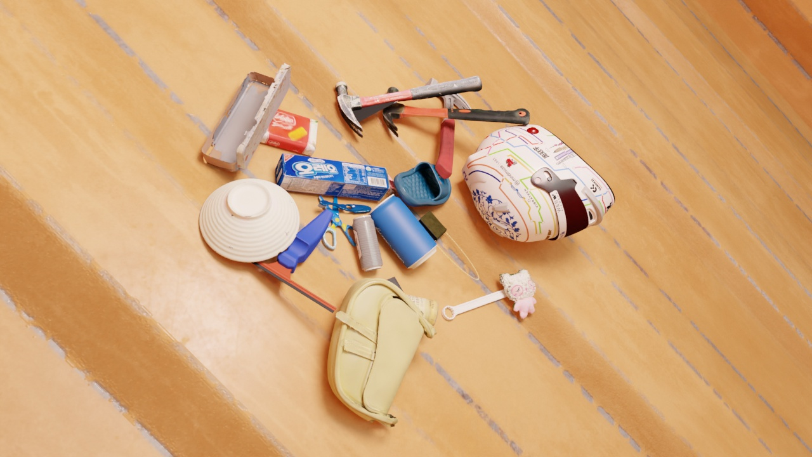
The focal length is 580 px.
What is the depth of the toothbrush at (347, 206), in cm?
118.3
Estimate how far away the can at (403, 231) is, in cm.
119.5
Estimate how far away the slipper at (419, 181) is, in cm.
126.3
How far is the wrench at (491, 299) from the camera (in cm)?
128.1
